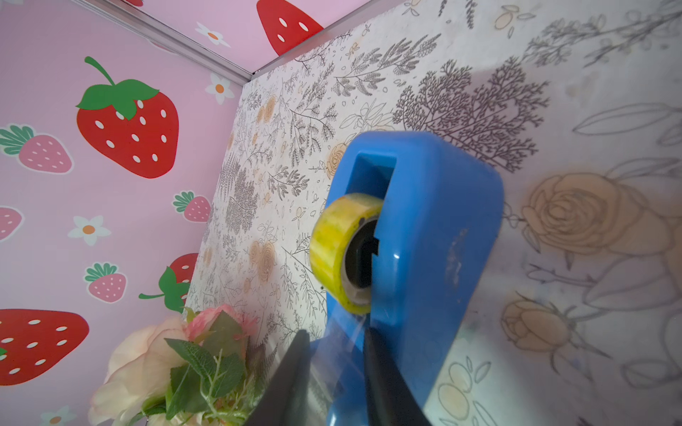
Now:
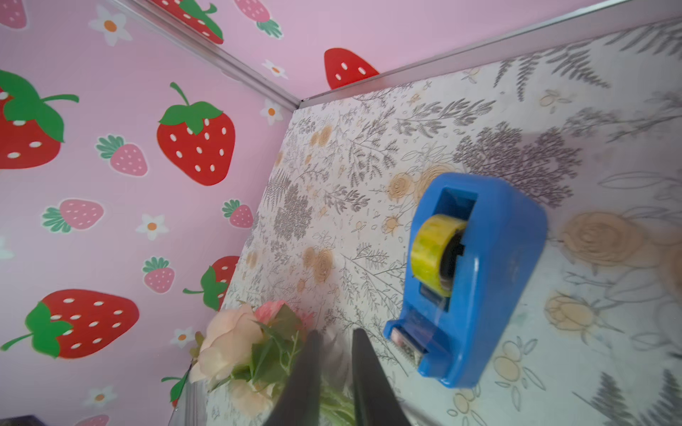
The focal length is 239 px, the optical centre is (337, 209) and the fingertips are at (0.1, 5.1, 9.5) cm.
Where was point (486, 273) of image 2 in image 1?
[412, 275]
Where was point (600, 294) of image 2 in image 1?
[576, 298]
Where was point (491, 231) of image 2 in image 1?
[414, 214]
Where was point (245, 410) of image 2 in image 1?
out of view
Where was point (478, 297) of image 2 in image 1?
[405, 309]
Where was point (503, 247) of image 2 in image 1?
[435, 237]
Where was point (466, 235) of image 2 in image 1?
[381, 223]
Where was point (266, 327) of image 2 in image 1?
[192, 344]
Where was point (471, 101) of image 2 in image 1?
[413, 40]
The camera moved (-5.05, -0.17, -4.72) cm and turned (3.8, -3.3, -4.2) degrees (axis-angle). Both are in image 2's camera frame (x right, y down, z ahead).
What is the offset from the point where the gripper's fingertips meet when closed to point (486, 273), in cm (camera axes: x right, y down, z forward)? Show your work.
Match in image 1: (412, 275)
Lens distortion: small
Without the rotation = (412, 275) rotated by (-3.8, 3.3, 4.2) degrees = (423, 300)
Disparity in x = 423 - 486 = -63 px
Pixels from centre = 423 - 337 = 86 px
Depth = (focal length × move right - pixels from centre × move ahead) / disparity = (239 × (-5.05) - 86 × (-4.72)) / (-63) = (-1206.95 - (-405.92)) / (-63) = -801.03 / (-63) = 12.7 cm
Right of the camera ≈ 7.9 cm
Down from the camera ≈ 3.2 cm
Offset = (right, down, depth) - fingertips = (7.9, 3.2, 12.7) - (0.1, 5.1, 9.5) = (7.8, -1.9, 3.2) cm
Between the fingers? no
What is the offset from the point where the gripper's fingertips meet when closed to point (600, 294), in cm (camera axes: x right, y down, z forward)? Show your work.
Match in image 1: (576, 298)
Lens distortion: small
Without the rotation = (576, 298) rotated by (-3.8, 3.3, 4.2) degrees = (605, 343)
Disparity in y = 343 - 294 = 49 px
Pixels from centre = 343 - 209 = 134 px
Depth = (focal length × move down - pixels from centre × move ahead) / disparity = (239 × (-0.17) - 134 × (-4.72)) / 49 = (-40.63 - (-632.48)) / 49 = 591.85 / 49 = 12.1 cm
Right of the camera ≈ 13.4 cm
Down from the camera ≈ 4.1 cm
Offset = (right, down, depth) - fingertips = (13.4, 4.1, 12.1) - (0.1, 5.1, 9.5) = (13.3, -1.0, 2.6) cm
Between the fingers? no
